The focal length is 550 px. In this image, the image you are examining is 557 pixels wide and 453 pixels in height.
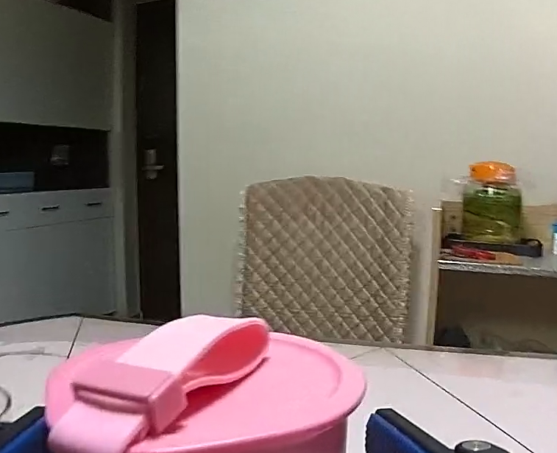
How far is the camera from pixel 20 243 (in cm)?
247.3

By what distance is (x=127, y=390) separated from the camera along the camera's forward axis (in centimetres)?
11.1

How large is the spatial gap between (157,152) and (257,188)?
2062 millimetres

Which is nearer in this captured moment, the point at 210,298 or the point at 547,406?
the point at 547,406

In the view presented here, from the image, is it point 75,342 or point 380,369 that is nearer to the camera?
point 380,369

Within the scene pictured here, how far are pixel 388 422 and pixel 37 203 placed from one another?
9.094 ft

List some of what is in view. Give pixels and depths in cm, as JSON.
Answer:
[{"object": "quilted chair", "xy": [328, 269], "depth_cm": 129.8}, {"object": "pink cap", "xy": [210, 417], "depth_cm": 11.6}]

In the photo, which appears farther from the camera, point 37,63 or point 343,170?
point 37,63

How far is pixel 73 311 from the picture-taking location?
2.838 metres

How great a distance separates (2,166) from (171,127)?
1033 millimetres

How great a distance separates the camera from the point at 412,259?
129.9 centimetres

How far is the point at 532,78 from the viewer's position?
1238 mm

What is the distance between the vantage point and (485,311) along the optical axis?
49.23 inches

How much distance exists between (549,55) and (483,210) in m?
0.457

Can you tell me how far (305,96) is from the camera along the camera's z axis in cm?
144.1

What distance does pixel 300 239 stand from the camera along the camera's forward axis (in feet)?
4.338

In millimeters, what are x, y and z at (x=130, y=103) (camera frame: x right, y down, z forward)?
(-897, -776, 3264)

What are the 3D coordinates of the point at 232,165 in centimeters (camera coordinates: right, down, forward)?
(-12.5, -17.1, 152.4)
